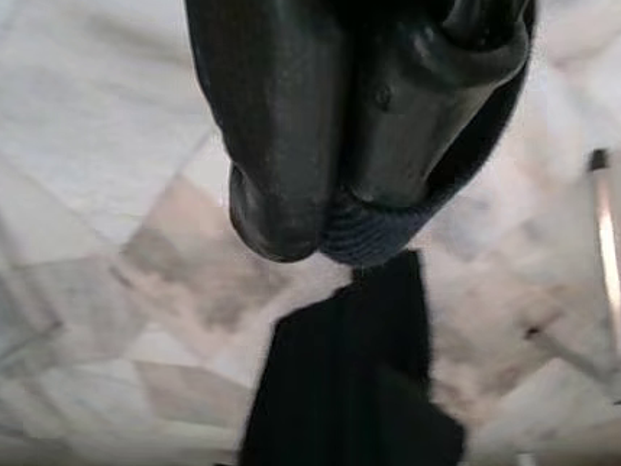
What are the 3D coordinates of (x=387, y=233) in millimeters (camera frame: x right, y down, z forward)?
(11, 0, 83)

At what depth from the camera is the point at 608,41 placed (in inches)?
33.56

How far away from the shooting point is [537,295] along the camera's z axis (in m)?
1.166

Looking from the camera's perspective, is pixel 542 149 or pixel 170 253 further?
pixel 170 253

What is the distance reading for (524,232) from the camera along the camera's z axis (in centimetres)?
106.1

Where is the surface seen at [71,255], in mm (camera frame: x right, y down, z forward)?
(-465, 45, 1130)

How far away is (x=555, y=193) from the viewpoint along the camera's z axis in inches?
39.52

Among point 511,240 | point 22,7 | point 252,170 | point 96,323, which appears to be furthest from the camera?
point 96,323

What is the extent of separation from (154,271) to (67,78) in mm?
401

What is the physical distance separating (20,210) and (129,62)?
378 mm

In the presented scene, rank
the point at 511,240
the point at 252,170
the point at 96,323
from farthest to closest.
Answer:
the point at 96,323 > the point at 511,240 > the point at 252,170

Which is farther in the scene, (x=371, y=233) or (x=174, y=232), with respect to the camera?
(x=174, y=232)

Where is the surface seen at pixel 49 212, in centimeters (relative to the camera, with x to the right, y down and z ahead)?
(-47.5, -3.7, 106.5)

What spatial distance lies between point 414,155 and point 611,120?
3.238 feet

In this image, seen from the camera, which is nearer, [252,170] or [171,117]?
[252,170]

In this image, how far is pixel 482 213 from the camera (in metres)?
1.036

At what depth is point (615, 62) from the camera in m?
0.870

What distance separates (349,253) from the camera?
0.091 meters

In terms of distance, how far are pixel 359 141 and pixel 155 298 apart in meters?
1.192

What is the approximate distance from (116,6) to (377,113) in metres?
0.884

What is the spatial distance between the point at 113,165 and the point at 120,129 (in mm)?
73

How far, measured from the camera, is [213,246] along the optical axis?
1.106 metres

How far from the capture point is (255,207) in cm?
7.9
